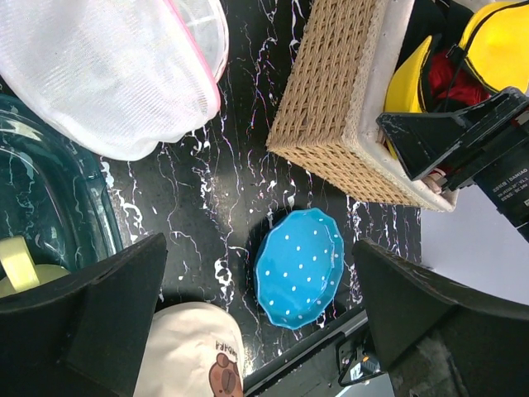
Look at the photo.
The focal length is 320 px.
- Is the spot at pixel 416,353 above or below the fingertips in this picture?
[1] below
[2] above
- 1
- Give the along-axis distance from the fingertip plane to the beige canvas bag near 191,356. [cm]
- 1.2 centimeters
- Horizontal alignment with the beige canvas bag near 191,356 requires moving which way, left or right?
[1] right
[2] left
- 2
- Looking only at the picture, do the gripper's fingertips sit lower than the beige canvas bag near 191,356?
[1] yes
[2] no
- 2
